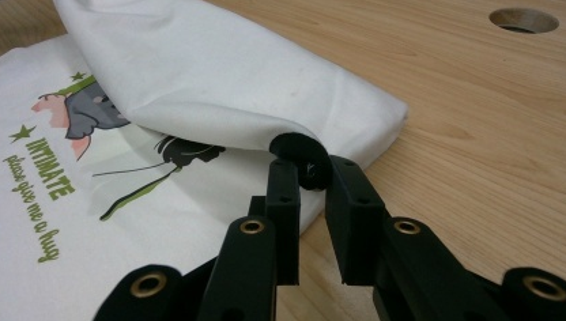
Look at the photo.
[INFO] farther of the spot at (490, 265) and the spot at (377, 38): The spot at (377, 38)
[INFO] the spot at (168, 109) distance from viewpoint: 6.3 inches
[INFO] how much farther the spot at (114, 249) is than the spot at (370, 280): 2.3 inches
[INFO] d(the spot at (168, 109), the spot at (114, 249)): 2.9 inches
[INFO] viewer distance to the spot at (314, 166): 3.9 inches
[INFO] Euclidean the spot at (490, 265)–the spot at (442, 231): 0.8 inches
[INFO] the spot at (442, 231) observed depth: 5.2 inches
